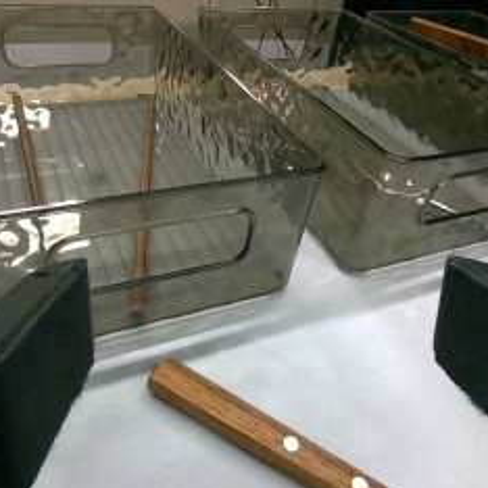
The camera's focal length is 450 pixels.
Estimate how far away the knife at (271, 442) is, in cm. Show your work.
Real size ≈ 1.5 cm
Opposite edges: (260, 460), (282, 425)
Size in pixels = √((282 − 260)² + (460 − 425)²) = 41 px
Depth = focal length × real size / size in pixels = 450 × 1.5 / 41 = 16.5 cm
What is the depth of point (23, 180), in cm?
29.2
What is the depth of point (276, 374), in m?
0.204
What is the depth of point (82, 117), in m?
0.367
